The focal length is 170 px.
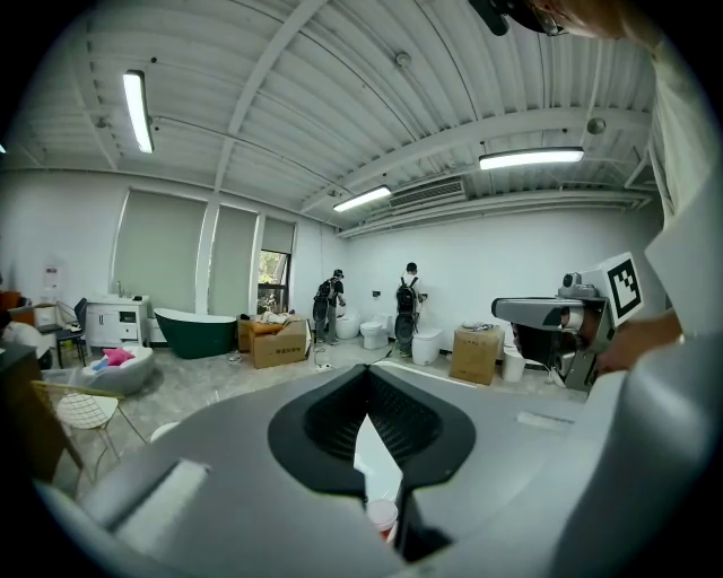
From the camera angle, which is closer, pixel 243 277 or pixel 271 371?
pixel 271 371

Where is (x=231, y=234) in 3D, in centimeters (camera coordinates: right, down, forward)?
(-239.4, -96.7, 256.9)

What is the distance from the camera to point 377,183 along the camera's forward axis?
2464mm

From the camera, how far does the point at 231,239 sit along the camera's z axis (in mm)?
2579

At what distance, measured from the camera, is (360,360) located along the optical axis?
8.224 feet

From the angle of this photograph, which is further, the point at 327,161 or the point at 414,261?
the point at 414,261

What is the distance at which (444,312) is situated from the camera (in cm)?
290.1

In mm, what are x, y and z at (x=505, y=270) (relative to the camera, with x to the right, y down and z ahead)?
(2290, -274, 2271)

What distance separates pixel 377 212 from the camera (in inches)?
134.14

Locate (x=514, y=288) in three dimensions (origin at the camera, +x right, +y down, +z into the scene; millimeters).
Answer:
(2384, 17, 2168)

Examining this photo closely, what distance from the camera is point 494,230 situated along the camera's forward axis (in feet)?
7.809

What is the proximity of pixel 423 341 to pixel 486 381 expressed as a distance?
101.0 centimetres

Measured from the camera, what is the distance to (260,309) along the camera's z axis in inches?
126.59

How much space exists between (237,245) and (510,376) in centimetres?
476.4

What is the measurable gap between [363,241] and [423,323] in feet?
7.939

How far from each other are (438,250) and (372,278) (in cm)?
160.7

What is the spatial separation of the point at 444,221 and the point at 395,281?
1.531 m

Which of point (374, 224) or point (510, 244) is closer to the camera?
point (510, 244)

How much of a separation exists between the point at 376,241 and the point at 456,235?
1785mm

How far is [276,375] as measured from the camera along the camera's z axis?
1.831m

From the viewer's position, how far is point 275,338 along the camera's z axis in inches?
81.00
